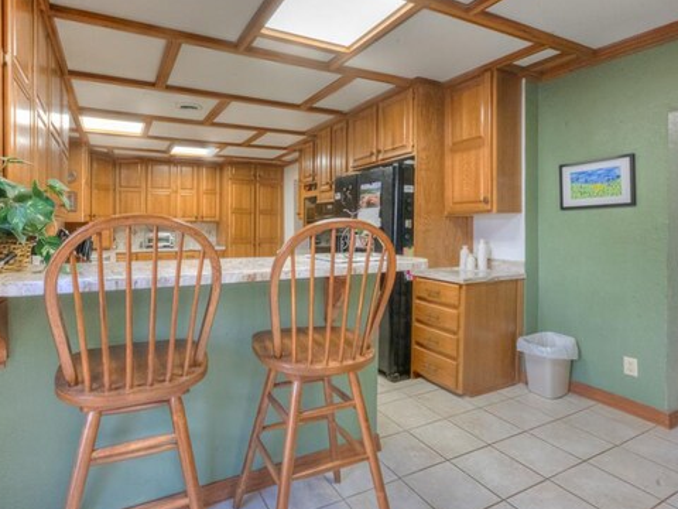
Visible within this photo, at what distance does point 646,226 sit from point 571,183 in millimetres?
544

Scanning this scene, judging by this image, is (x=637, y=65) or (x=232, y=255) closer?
(x=637, y=65)

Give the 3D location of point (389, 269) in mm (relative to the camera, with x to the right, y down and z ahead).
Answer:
(169, 52, 1443)

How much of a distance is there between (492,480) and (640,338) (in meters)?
1.45

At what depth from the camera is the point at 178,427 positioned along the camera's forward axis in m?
1.15

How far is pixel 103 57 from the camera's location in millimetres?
2520

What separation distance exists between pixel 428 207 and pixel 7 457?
2.86 metres

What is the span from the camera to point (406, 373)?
10.6 feet

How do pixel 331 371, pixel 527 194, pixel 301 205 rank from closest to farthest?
pixel 331 371, pixel 527 194, pixel 301 205

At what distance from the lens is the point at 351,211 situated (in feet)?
11.8

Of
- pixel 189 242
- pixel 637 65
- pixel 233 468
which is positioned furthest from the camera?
pixel 189 242

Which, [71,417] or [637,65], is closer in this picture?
[71,417]

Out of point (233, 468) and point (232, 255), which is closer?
point (233, 468)

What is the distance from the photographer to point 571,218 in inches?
118

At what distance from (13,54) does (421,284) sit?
266cm

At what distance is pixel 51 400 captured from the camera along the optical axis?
138 centimetres

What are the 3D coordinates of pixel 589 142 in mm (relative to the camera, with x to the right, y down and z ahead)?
(1648, -739, 2863)

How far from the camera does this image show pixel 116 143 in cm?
476

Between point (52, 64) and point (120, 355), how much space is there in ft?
6.35

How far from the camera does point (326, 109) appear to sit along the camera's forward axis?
3821 millimetres

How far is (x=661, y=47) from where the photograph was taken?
2.51 m

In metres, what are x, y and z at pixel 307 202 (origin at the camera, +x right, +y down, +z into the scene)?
(-0.39, -0.60, 4.89)

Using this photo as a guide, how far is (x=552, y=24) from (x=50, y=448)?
303 cm
